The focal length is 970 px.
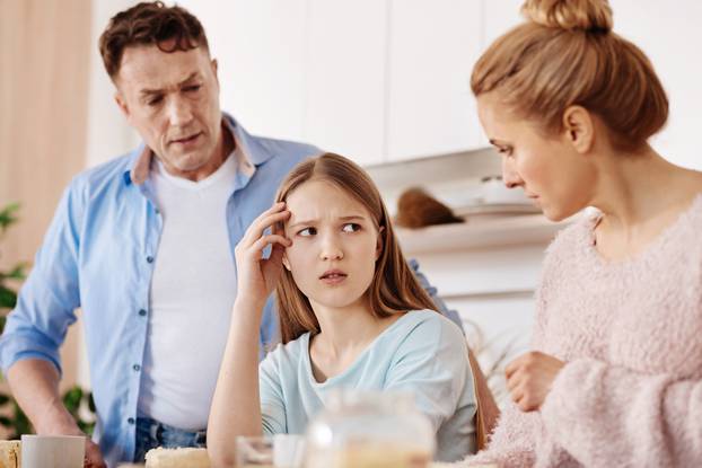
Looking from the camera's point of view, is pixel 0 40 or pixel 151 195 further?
pixel 0 40

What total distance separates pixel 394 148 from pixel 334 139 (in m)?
0.28

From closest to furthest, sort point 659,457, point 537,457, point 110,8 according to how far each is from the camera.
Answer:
point 659,457 < point 537,457 < point 110,8

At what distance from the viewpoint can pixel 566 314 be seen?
1298 mm

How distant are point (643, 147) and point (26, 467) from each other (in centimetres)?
101

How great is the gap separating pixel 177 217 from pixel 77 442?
0.94m

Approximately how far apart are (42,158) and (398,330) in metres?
2.92

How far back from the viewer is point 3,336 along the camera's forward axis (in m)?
2.52

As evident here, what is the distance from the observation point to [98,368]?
245cm

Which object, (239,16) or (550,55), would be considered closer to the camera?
(550,55)

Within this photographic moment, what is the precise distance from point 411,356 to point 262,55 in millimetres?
2435

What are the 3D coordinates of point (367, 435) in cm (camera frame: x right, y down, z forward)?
(1, 15, 74)

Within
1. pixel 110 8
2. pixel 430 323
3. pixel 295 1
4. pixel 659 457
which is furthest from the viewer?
pixel 110 8

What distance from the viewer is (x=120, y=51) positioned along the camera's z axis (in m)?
2.31

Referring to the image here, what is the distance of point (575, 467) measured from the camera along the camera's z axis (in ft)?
4.16

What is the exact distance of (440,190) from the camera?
124 inches

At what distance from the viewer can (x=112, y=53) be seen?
233cm

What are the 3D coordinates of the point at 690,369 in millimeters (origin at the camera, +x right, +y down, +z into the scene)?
(393, 157, 1127)

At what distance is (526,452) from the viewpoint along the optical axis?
1.33 meters

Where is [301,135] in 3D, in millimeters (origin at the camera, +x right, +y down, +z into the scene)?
(-181, -362, 3582)

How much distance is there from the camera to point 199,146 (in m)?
2.31

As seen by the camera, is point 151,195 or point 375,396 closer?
point 375,396

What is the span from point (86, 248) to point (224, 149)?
44cm
